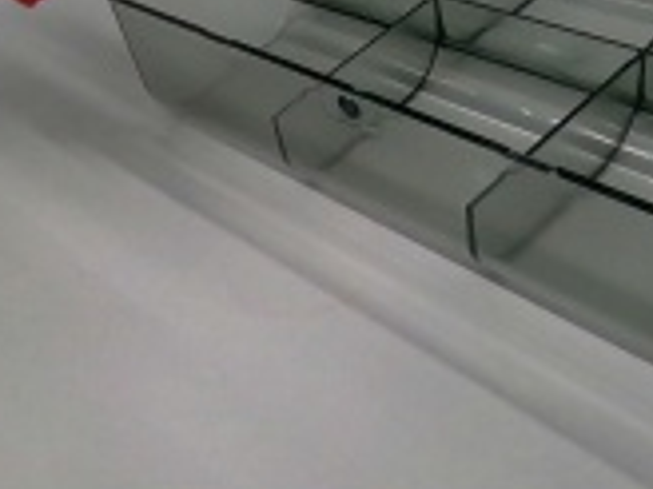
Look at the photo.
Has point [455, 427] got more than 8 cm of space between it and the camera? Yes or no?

Yes

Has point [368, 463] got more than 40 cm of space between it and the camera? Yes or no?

No

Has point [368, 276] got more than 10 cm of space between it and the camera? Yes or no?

Yes

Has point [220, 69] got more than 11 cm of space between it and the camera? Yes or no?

Yes

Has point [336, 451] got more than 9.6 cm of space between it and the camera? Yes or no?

Yes

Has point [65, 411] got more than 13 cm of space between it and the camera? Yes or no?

Yes

